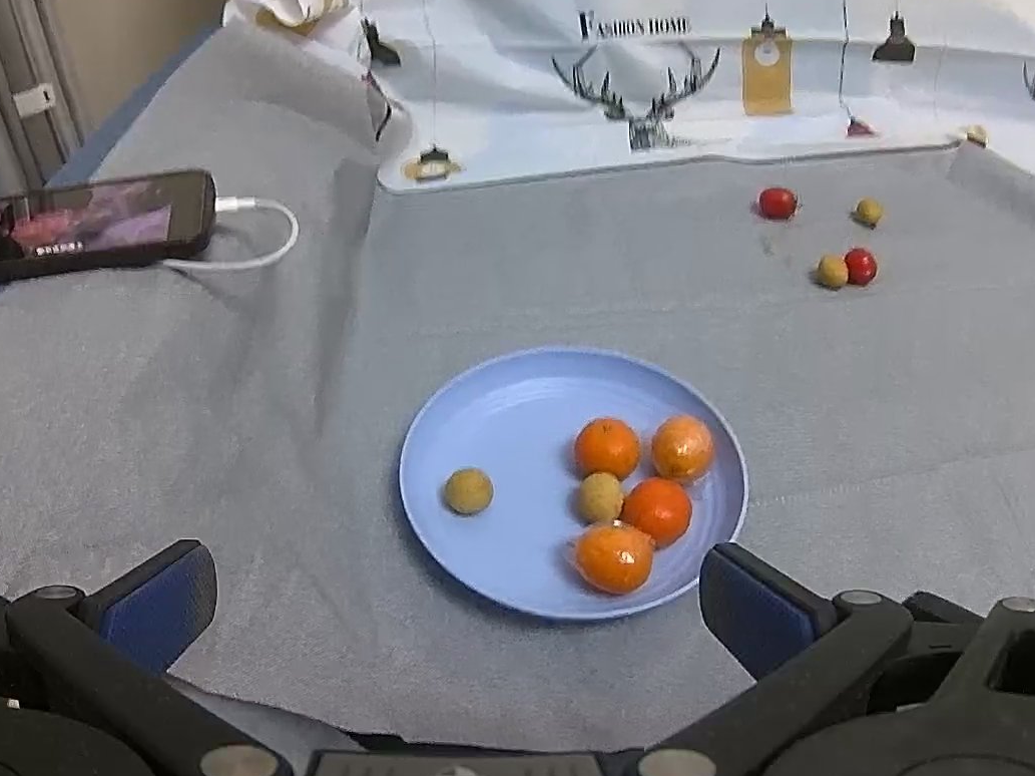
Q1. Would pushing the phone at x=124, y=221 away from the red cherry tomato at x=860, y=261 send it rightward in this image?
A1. no

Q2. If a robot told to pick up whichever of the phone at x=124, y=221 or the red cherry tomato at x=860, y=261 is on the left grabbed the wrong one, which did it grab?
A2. the red cherry tomato

